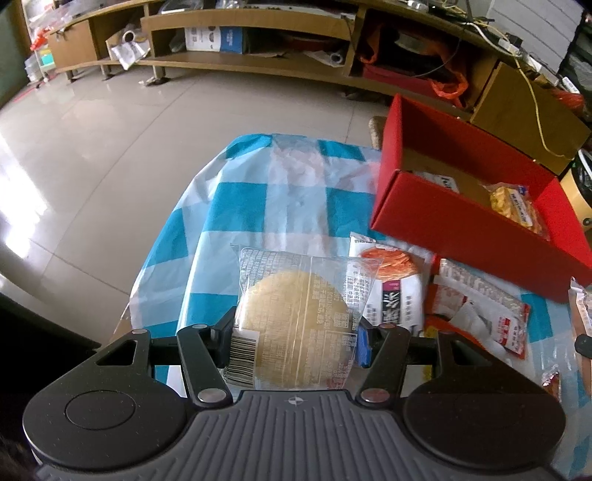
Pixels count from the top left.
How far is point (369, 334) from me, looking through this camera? 10.7cm
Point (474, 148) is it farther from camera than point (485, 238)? Yes
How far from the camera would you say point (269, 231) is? 23.4cm
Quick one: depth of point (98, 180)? 59.7cm
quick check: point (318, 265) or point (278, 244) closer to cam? Point (318, 265)
